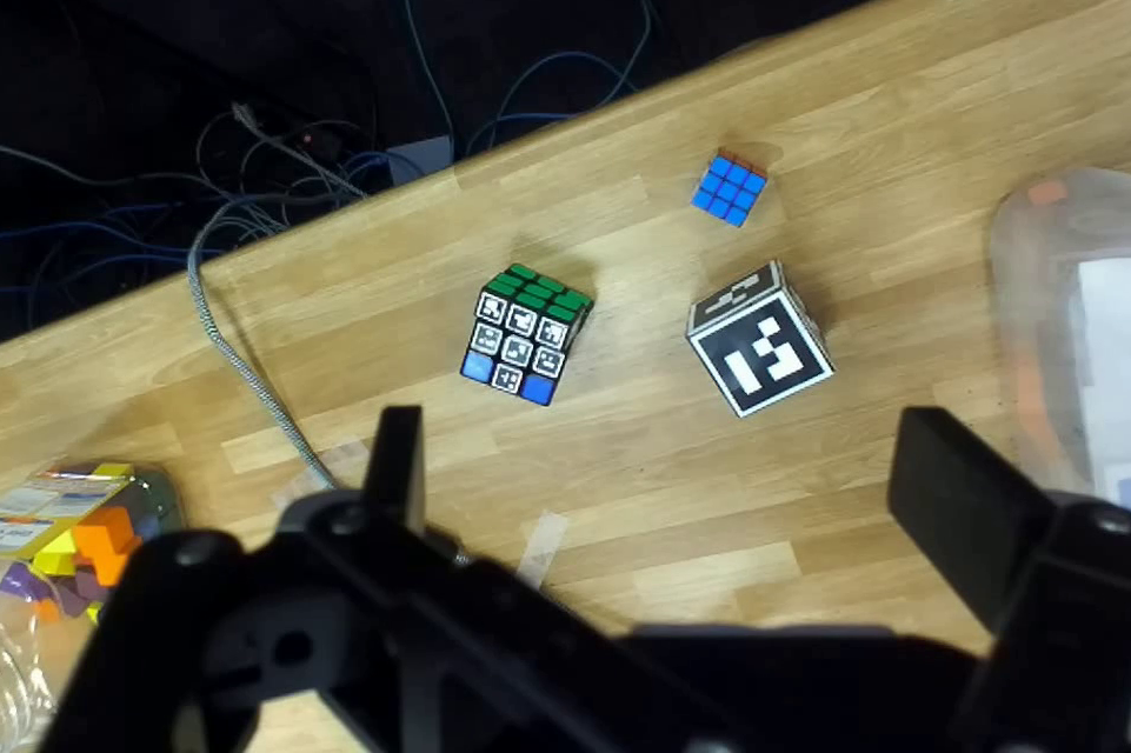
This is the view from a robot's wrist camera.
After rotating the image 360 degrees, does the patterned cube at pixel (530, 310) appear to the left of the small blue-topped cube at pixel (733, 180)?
Yes.
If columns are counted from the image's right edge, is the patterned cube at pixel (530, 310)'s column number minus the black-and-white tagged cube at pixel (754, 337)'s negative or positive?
Positive.
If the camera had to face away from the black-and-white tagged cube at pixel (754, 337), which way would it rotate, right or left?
Left.
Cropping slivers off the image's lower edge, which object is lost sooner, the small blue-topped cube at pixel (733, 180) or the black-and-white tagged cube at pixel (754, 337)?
The black-and-white tagged cube.
